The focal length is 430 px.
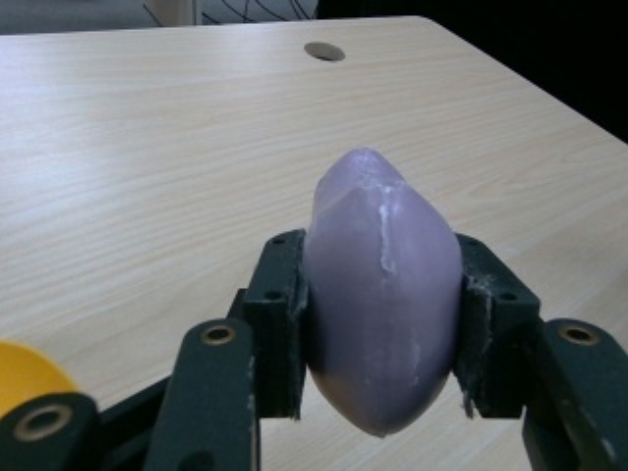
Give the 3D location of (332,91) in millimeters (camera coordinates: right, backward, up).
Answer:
(20, -444, 150)

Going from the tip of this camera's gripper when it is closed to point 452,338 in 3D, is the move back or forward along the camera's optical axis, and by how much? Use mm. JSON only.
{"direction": "back", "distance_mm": 32}

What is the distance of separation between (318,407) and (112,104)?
0.974 feet

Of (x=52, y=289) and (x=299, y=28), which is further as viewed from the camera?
(x=299, y=28)

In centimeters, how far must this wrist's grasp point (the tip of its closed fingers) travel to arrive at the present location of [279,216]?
19.5

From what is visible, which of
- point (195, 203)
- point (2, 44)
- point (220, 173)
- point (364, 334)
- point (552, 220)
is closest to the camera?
point (364, 334)

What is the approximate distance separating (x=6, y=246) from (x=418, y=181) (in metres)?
0.291

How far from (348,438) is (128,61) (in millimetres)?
387

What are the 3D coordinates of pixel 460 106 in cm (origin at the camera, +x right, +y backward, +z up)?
(16.7, -47.6, 14.7)

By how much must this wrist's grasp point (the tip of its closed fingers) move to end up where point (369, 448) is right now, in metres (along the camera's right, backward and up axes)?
(0.011, -0.091, -0.096)

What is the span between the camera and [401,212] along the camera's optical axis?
7.7 cm

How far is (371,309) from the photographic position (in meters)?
0.074

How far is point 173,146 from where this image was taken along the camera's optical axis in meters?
0.337

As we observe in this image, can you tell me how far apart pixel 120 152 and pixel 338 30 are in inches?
14.52

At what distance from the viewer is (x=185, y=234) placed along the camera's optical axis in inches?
10.91

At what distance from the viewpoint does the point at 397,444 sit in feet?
0.681

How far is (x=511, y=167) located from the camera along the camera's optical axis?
40.5cm

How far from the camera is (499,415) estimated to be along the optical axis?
7.6 centimetres

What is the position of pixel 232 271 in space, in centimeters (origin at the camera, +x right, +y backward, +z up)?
(-4.9, -26.3, -2.2)

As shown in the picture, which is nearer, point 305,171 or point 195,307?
point 195,307

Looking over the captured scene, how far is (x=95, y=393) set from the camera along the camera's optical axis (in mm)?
203

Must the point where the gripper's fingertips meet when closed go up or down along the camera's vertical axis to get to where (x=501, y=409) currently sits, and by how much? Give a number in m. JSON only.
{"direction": "down", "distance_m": 0.024}

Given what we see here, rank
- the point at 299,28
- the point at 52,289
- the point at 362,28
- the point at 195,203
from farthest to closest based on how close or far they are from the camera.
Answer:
the point at 362,28 → the point at 299,28 → the point at 195,203 → the point at 52,289

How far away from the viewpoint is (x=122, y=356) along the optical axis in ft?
0.711

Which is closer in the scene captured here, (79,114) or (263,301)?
(263,301)

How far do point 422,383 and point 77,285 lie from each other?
222 millimetres

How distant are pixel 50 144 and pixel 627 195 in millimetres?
516
